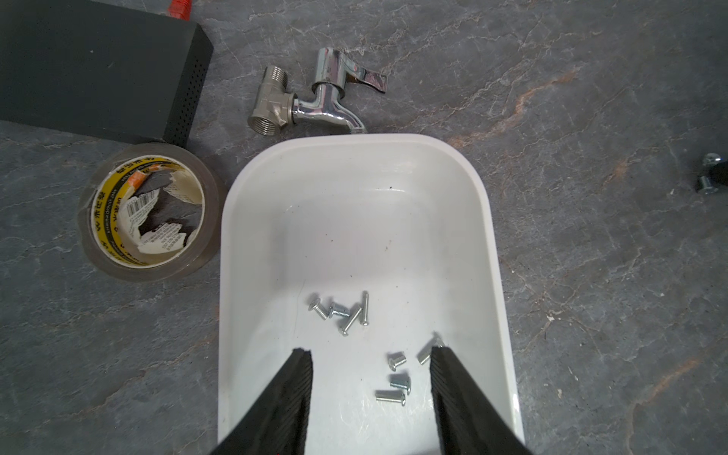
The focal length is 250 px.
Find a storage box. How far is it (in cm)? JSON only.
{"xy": [355, 165], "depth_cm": 18.5}
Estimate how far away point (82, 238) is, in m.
0.18
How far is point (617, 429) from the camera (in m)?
0.20
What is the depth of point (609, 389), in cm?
21.0
